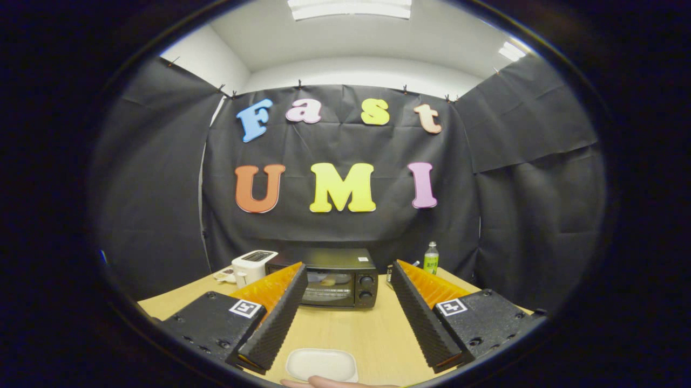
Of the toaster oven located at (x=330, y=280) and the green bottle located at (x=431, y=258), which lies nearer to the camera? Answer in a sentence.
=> Between the toaster oven located at (x=330, y=280) and the green bottle located at (x=431, y=258), the one closer to the camera is the toaster oven.
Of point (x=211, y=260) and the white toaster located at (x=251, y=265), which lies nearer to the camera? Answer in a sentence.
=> Between point (x=211, y=260) and the white toaster located at (x=251, y=265), the one closer to the camera is the white toaster located at (x=251, y=265).
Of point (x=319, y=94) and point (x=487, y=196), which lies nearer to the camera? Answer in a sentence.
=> Between point (x=319, y=94) and point (x=487, y=196), the one closer to the camera is point (x=487, y=196).
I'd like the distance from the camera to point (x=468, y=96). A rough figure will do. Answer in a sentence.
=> The distance between the lens and point (x=468, y=96) is 86 centimeters.
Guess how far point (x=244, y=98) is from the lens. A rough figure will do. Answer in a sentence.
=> In camera coordinates, point (x=244, y=98) has a depth of 93 centimeters.
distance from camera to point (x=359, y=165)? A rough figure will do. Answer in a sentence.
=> The camera's distance to point (x=359, y=165) comes out to 96 centimeters.
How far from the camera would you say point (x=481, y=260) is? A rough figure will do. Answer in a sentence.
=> Point (x=481, y=260) is at a depth of 82 centimeters.
